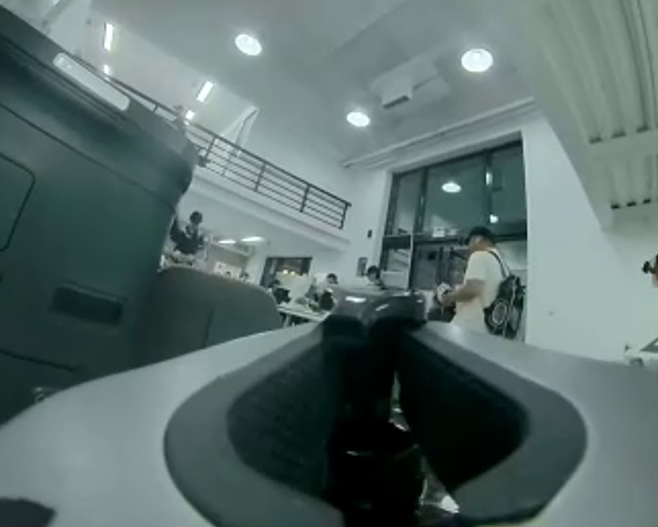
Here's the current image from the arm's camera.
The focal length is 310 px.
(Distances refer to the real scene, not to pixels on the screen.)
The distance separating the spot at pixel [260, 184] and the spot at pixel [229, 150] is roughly 3ft.
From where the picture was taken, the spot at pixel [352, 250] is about 24ft away.
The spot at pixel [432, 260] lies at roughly 20ft from the camera.
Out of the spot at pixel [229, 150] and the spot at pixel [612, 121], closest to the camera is the spot at pixel [612, 121].
